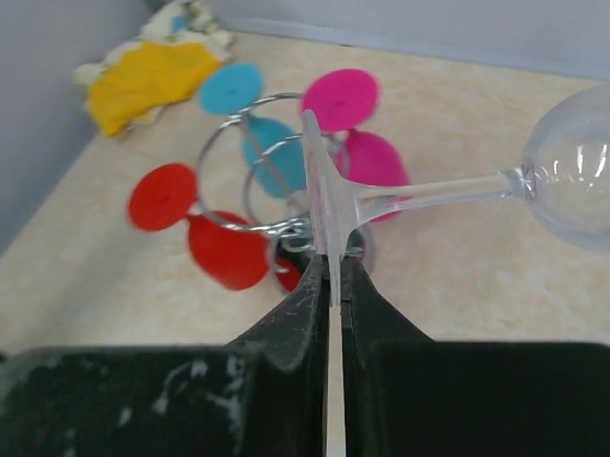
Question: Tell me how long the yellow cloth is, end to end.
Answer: 247 mm

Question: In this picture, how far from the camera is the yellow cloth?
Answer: 824 mm

